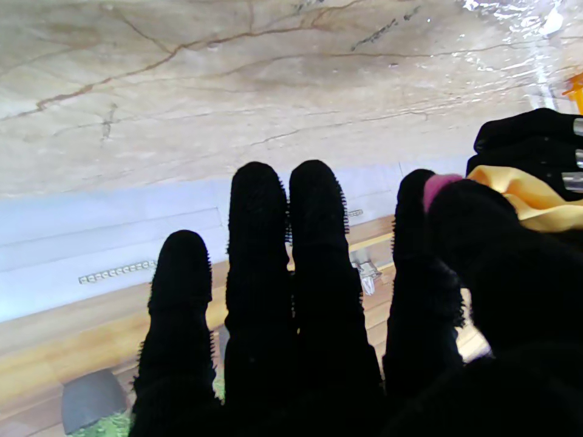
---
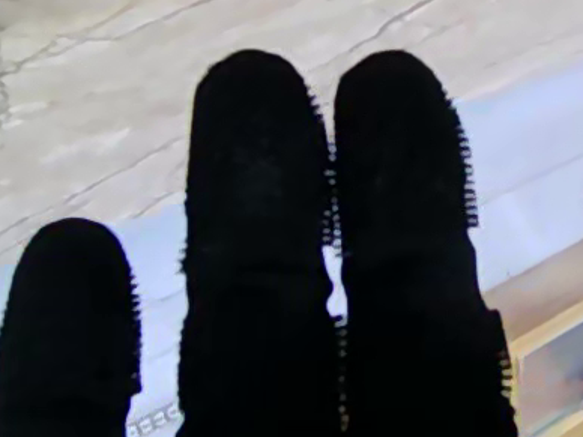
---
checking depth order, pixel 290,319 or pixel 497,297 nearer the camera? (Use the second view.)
pixel 290,319
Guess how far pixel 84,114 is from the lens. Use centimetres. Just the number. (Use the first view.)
21.6
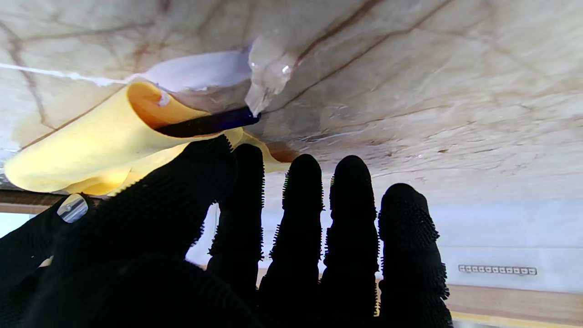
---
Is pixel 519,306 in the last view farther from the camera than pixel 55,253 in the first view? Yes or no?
no
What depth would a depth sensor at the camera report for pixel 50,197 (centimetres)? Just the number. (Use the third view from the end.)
38.9
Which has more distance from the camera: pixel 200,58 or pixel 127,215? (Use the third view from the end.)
pixel 127,215
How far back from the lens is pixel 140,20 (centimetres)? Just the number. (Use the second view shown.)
23.6
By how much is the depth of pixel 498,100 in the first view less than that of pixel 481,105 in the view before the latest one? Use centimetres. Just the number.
15.0
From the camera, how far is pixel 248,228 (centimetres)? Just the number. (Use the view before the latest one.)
10.4
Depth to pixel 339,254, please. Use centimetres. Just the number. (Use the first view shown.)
10.0
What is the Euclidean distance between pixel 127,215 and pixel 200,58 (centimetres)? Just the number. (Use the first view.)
30.3
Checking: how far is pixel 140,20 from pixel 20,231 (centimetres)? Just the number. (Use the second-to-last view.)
16.7
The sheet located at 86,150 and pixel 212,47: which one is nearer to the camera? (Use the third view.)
pixel 212,47
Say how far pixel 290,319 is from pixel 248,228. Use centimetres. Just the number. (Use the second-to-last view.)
1.2
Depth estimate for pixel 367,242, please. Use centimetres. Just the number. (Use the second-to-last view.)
10.3
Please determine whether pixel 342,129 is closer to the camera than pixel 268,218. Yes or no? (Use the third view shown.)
yes
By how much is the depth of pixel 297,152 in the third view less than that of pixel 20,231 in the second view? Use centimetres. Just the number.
24.3
